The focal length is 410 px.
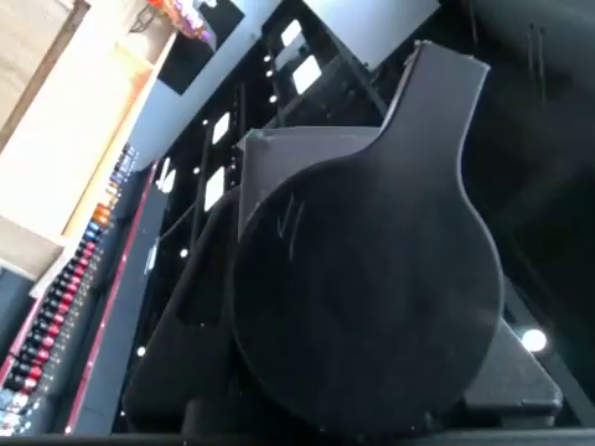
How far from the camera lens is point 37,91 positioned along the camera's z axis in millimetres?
563

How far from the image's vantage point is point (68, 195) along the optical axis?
856 millimetres

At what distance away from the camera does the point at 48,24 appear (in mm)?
517

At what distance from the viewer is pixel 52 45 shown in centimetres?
53.1

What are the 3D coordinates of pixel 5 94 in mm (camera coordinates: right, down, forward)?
(-425, -187, 559)

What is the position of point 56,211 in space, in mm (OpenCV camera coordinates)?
(-499, -25, 805)

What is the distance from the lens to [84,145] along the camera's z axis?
100.3 centimetres

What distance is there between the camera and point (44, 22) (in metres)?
0.516

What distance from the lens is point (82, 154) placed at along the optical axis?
0.974 m

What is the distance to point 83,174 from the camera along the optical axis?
0.927 metres

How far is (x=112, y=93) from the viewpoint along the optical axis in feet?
4.101
